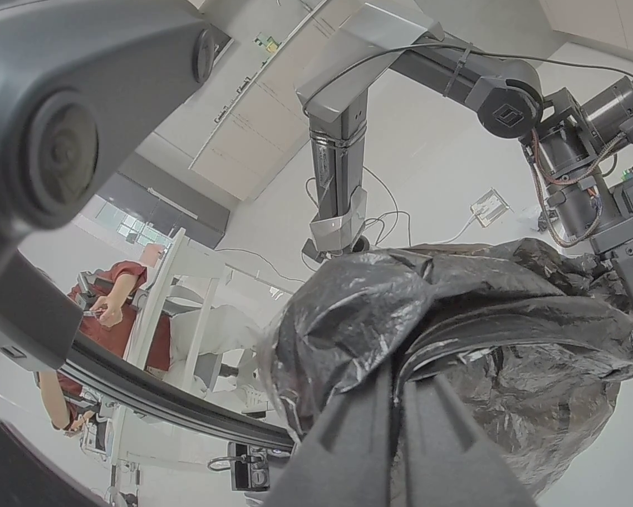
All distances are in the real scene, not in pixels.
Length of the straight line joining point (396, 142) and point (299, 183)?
1.15 m

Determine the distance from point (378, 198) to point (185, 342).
1.10 m

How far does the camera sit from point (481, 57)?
0.18 m

